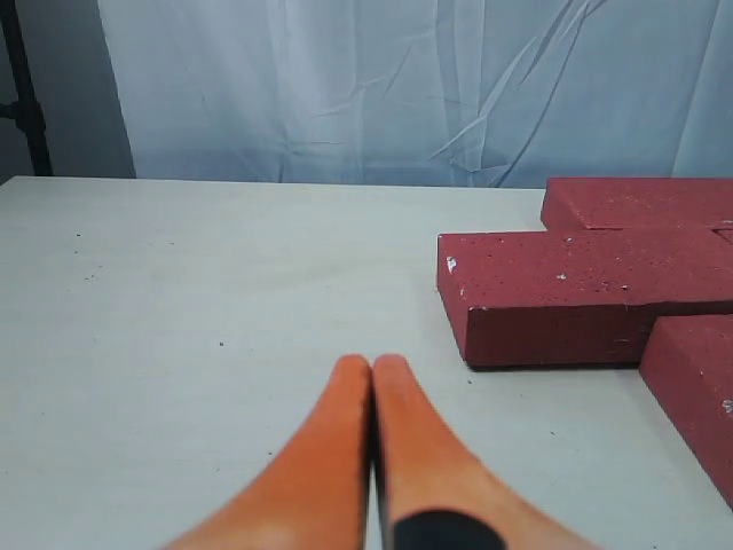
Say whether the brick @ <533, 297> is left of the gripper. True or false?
false
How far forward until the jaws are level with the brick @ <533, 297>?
around 25.1 cm
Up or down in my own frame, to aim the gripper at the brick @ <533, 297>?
down
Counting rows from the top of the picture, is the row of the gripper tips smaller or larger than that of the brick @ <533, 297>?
larger
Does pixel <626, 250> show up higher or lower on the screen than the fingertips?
higher
